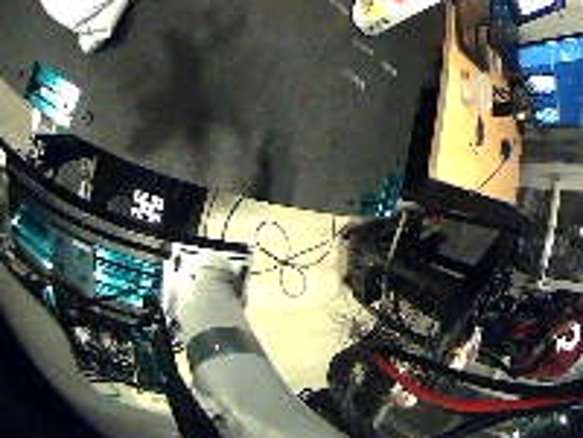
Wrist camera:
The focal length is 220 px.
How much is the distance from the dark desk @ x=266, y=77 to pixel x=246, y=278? About 32.1 centimetres.
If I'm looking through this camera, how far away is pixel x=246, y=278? About 40.3 centimetres.
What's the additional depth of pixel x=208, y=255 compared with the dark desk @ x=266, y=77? About 12.8 centimetres.
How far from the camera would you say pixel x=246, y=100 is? About 24.3 centimetres.
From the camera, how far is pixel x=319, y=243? About 144.9 centimetres.
